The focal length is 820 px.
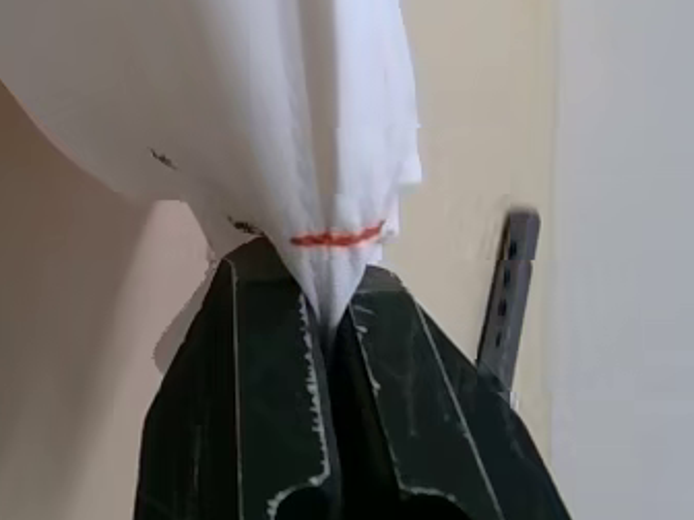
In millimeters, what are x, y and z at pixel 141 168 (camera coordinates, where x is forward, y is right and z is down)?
(86, -22, -10)

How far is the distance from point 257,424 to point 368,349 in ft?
0.04

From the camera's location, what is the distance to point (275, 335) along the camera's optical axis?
6.6 centimetres

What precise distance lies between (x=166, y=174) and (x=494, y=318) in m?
0.39

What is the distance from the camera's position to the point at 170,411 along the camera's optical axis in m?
0.06

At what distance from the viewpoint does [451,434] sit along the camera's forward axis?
0.06 metres

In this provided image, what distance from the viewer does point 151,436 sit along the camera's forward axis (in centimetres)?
6.3

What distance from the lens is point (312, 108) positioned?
69mm

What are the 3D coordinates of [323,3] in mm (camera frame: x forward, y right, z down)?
(65, -2, -21)

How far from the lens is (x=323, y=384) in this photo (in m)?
0.06

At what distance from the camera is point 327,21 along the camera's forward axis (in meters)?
0.07

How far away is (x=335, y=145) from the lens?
2.74 inches

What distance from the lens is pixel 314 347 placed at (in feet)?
0.22

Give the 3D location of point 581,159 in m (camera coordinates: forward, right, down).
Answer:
(0.613, 0.167, -0.073)
